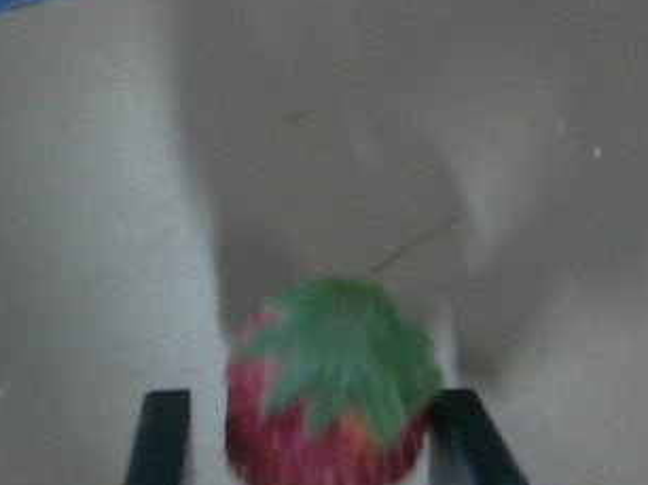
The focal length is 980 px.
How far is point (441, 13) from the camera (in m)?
0.153
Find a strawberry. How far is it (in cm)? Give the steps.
Location: (331, 378)
Edge pixels: (226, 385), (434, 392)
Size in pixels = √((434 − 226)² + (392 − 385)²) = 208 px
Real size ≈ 3.0 cm
Depth = focal length × real size / size in pixels = 980 × 3.0 / 208 = 14.1 cm
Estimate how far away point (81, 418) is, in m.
0.181
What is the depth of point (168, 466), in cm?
13.2
